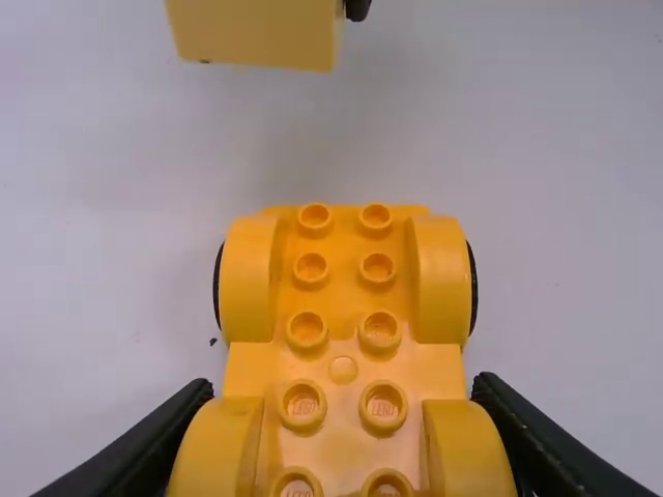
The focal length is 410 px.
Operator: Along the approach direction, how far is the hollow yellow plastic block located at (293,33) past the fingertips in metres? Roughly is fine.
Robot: 0.02 m ahead.
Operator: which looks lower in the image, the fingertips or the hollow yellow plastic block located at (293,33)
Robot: In the image, the fingertips appear lower than the hollow yellow plastic block located at (293,33).
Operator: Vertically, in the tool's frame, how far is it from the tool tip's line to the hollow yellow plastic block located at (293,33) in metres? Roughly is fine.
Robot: Roughly 0.08 m up.
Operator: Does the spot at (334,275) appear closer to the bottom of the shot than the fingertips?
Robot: No.
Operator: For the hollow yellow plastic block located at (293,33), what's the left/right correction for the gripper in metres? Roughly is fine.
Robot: About 0.01 m to the left.
